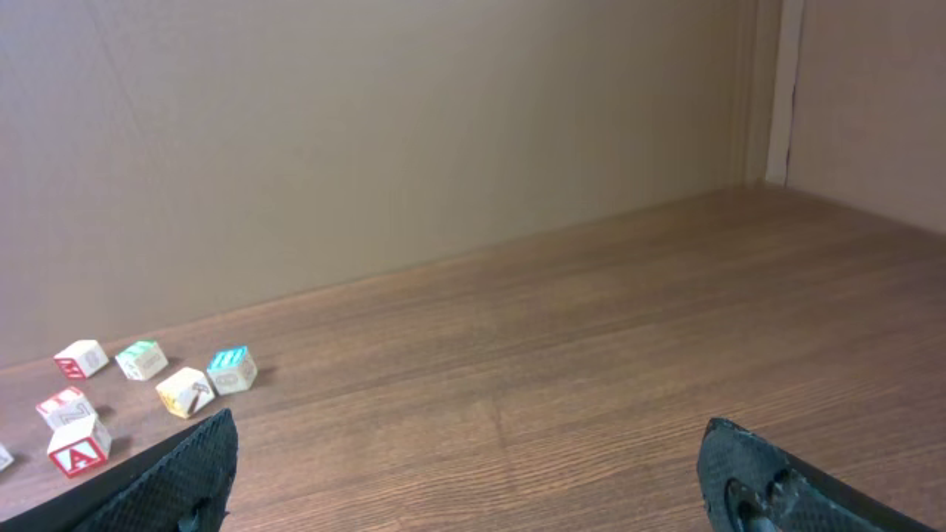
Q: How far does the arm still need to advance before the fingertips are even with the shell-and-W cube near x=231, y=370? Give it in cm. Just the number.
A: 28.8
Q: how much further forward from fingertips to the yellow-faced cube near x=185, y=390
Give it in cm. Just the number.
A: 26.6
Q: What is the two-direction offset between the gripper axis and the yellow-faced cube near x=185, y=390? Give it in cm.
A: 25.4 to the left, 20.7 down
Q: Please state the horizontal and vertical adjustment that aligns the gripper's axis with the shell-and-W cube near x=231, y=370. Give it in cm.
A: 22.2 to the left, 20.1 down
